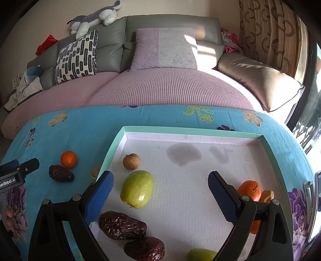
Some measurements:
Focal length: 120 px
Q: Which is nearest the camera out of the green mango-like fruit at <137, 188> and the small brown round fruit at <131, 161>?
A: the green mango-like fruit
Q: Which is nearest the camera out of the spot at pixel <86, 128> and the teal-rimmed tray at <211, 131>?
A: the teal-rimmed tray at <211, 131>
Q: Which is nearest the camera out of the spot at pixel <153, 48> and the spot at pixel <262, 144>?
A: the spot at pixel <262, 144>
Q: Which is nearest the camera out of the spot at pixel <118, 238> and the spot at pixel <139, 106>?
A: the spot at pixel <118, 238>
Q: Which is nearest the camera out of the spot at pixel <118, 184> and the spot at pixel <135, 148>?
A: the spot at pixel <118, 184>
